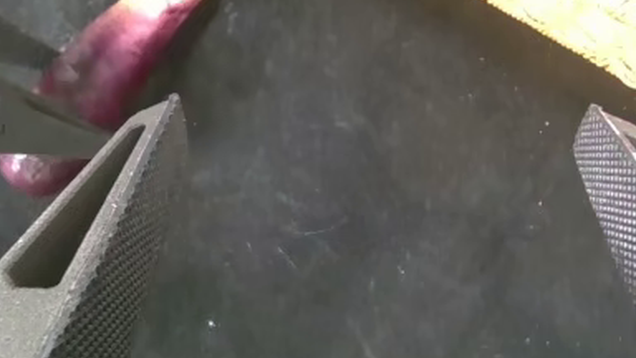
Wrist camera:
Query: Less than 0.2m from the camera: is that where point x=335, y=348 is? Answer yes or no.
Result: no
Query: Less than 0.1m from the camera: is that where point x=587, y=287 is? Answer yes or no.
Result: no
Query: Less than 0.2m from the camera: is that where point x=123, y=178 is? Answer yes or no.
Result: yes
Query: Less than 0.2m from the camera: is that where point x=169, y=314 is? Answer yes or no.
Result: no
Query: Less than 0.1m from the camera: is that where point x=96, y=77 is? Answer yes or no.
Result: no
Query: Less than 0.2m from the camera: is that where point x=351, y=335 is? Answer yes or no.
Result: no
